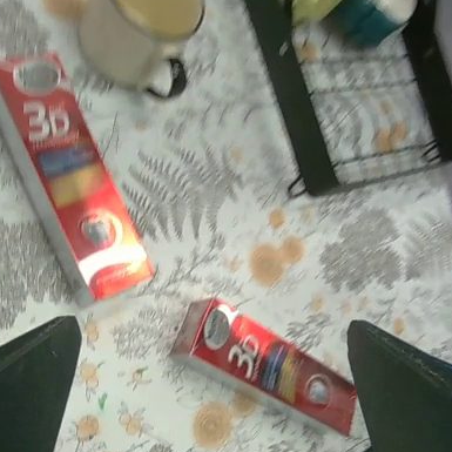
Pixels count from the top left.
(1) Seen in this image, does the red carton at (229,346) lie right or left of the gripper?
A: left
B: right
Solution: B: right
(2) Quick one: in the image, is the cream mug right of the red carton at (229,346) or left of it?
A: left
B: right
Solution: A: left
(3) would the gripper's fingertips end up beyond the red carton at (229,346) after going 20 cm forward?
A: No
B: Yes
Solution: B: Yes
